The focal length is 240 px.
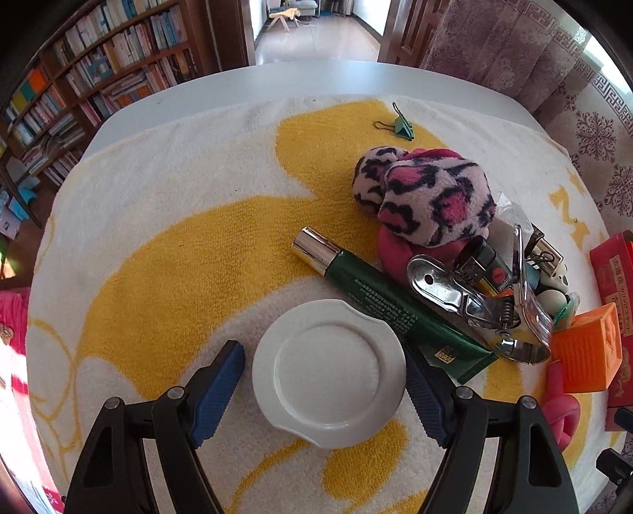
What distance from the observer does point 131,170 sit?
6.21 inches

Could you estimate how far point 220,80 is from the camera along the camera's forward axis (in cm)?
22.2

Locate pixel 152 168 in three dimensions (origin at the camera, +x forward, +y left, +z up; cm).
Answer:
(15.8, 14.5, 9.5)

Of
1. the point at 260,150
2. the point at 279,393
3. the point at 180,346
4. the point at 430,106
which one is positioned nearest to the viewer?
the point at 279,393

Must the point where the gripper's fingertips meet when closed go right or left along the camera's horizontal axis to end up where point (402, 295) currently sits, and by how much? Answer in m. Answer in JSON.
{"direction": "right", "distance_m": 0.040}

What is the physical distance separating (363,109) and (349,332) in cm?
19.7

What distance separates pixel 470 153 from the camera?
0.585ft

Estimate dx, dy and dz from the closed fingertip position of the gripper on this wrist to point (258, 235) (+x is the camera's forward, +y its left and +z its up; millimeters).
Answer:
(7, 36, 60)

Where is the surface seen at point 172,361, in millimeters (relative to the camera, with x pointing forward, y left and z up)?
(112, 83, -47)

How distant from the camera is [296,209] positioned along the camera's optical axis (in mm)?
146

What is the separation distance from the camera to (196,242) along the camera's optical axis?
0.14 m

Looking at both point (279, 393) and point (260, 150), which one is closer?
point (279, 393)

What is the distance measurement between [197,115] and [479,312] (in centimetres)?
28.9

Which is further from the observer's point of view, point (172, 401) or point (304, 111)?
point (304, 111)

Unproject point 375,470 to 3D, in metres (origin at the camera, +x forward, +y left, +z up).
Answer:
(0.097, -0.029, -0.103)

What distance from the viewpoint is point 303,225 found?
0.469 feet

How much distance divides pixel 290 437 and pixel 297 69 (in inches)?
14.67

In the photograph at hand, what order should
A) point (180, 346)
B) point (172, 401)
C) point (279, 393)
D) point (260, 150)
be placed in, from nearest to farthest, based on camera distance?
point (172, 401) → point (279, 393) → point (180, 346) → point (260, 150)

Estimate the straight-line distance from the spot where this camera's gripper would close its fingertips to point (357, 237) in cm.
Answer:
6.3

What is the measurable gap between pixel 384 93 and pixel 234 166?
7.49 inches

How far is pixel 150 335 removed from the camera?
11.6 cm

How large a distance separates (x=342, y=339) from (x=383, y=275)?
3.7cm

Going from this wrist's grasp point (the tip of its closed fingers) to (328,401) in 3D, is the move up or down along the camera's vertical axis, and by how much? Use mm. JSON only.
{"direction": "down", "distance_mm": 18}

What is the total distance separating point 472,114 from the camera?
0.689 feet

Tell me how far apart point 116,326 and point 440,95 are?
41.2 centimetres

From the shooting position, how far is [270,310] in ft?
0.41

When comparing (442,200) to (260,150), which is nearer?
(442,200)
